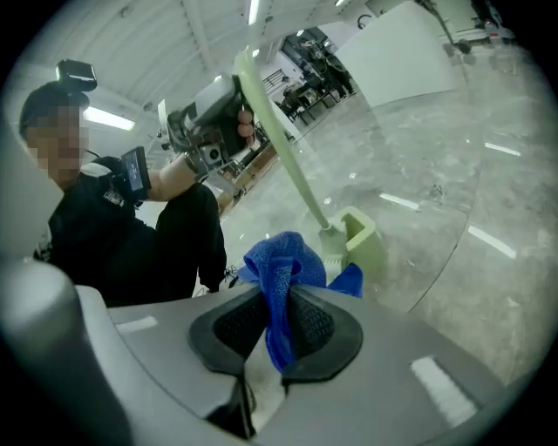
Point (x=188, y=204) is how far from the camera in mm? Leave out the unit. -> 366
what depth is point (x=322, y=147) at
Measure in mm. Leave out the unit. -> 976
How far is point (x=170, y=203) from me, looking through this camera in mm? Leave out the unit. -> 351
Does point (x=395, y=218) or point (x=229, y=277) sit farther from the camera? -> point (x=229, y=277)
